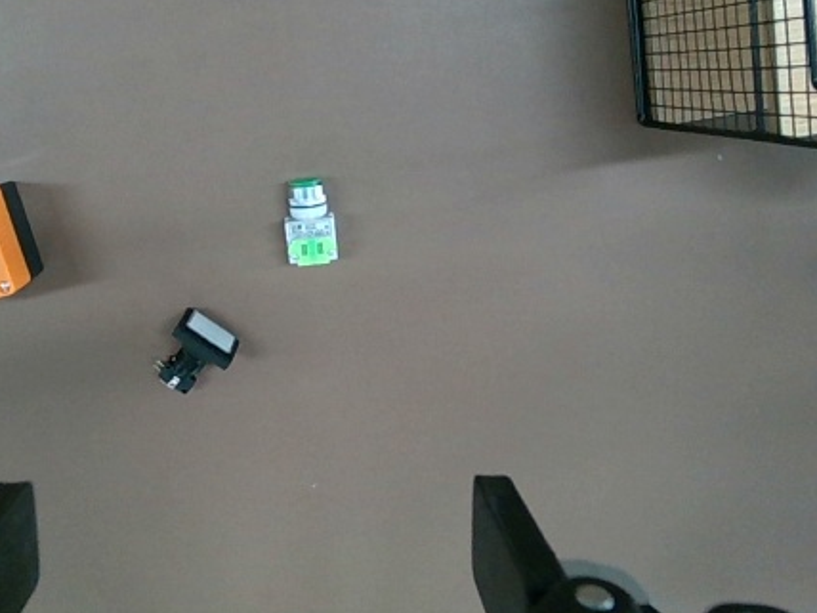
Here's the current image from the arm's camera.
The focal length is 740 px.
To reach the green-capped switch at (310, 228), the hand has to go right.
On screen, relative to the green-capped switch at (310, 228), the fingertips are lower.
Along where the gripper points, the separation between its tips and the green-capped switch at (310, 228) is 392mm.
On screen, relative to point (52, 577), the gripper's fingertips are higher.
